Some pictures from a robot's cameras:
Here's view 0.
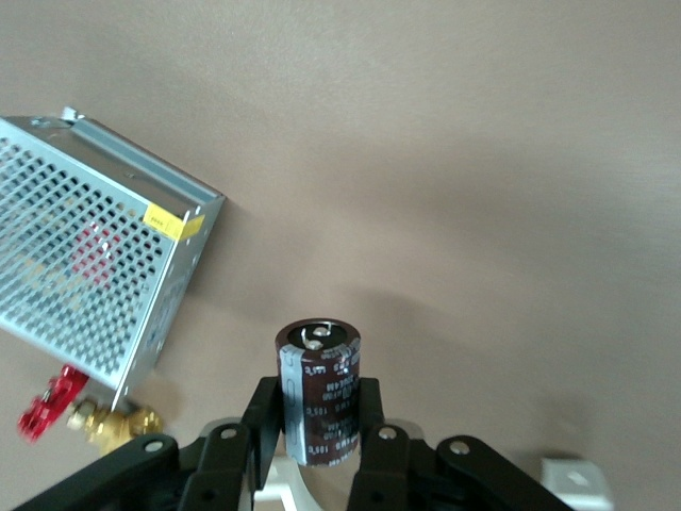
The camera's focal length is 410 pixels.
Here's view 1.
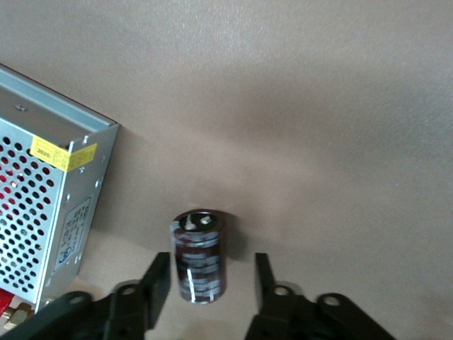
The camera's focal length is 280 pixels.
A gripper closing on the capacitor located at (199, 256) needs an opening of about 28 mm.
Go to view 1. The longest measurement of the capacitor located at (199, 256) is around 52 mm.
